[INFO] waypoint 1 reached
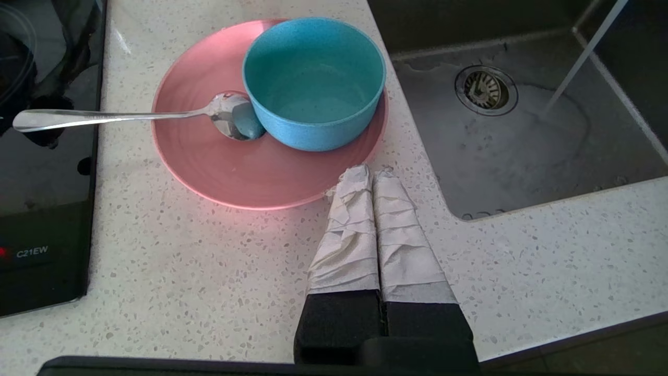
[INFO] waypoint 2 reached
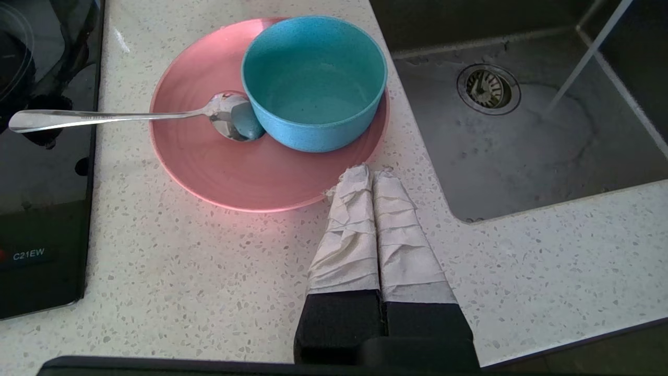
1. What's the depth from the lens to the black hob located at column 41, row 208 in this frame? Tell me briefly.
About 27.4 cm.
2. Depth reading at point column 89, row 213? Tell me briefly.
Point column 89, row 213 sits about 27.7 cm away.
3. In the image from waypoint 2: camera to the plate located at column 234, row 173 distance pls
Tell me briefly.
Its depth is about 26.6 cm.
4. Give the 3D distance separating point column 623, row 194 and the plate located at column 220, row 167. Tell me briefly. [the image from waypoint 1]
I'd say 35.2 cm.
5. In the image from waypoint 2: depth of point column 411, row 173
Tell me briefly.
Estimated at 30.1 cm.
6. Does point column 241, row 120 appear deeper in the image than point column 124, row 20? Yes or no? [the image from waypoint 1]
No.
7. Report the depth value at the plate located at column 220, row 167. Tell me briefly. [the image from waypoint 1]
Maybe 27.2 cm.
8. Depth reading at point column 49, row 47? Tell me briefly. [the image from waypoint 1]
Maybe 34.7 cm.
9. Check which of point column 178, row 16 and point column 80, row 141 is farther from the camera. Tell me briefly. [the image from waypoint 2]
It would be point column 178, row 16.
